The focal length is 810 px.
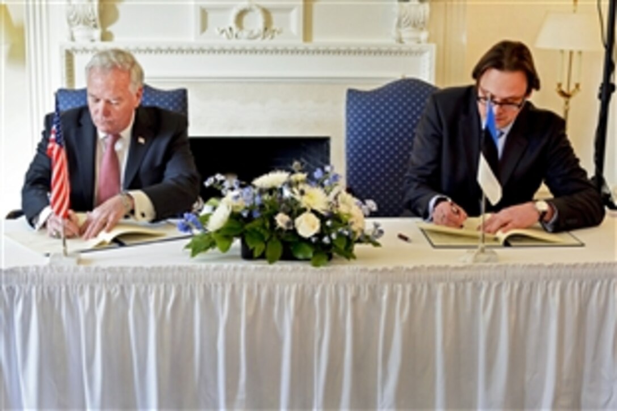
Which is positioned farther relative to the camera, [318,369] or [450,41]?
[450,41]

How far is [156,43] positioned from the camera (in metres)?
4.07

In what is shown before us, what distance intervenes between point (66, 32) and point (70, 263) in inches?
103

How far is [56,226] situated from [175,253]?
35 centimetres

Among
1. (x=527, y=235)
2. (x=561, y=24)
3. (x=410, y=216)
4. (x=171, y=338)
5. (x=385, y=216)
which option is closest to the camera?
(x=171, y=338)

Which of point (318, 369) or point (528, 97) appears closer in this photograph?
point (318, 369)

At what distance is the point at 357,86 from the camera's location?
13.8 feet

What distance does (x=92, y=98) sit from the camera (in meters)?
2.34

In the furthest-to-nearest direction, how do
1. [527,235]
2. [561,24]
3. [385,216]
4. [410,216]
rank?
[561,24] > [385,216] > [410,216] > [527,235]

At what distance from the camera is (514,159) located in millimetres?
2479

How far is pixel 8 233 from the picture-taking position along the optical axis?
2119 mm

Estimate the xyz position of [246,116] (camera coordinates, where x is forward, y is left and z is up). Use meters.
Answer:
(4.25, 0.32, 0.47)

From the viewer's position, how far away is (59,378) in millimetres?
1808

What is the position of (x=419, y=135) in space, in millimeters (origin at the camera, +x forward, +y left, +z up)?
(2615, -357, 224)

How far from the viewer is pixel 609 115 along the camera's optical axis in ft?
14.9

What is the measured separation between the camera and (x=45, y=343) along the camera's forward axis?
5.87ft

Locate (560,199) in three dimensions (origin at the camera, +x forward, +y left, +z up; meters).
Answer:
(2.25, -0.70, 0.02)

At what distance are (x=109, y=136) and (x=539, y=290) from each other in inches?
52.8

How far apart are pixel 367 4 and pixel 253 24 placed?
588mm

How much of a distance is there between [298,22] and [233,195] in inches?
96.6

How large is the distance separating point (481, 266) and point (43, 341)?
990 millimetres

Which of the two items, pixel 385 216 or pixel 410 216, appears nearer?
pixel 410 216

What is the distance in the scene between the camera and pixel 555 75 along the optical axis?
4.41 meters
